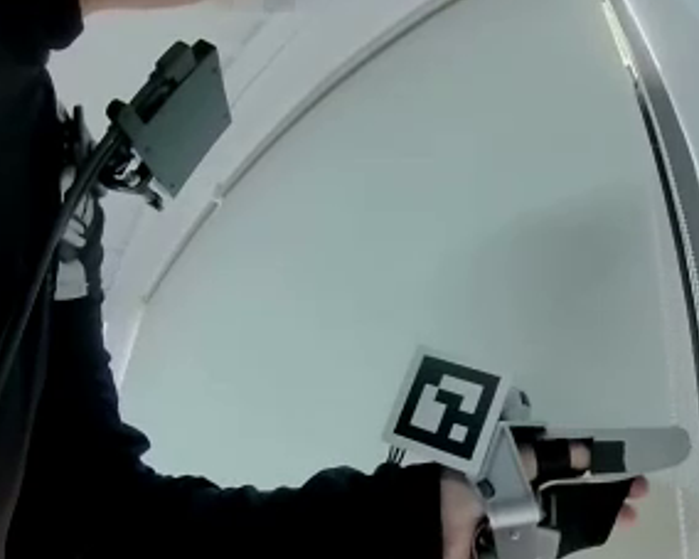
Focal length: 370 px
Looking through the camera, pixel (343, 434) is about 55.5 centimeters away.
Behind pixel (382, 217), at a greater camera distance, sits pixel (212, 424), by 32.9 centimeters.
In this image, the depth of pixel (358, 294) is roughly 66.6 centimeters.
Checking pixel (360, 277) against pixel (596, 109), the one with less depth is pixel (596, 109).
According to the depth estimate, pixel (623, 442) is 15.4 centimeters from the camera.
